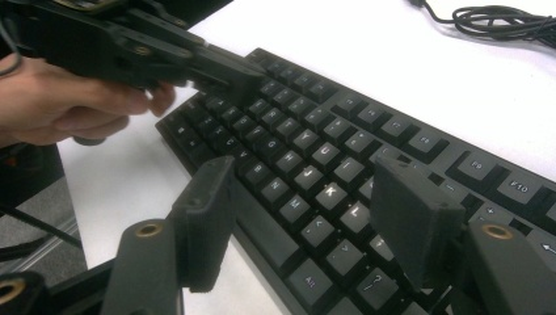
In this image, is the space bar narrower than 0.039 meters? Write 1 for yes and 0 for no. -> 1
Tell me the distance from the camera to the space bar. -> 0.148 meters.
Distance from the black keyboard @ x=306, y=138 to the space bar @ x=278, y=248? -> 0.075 meters.
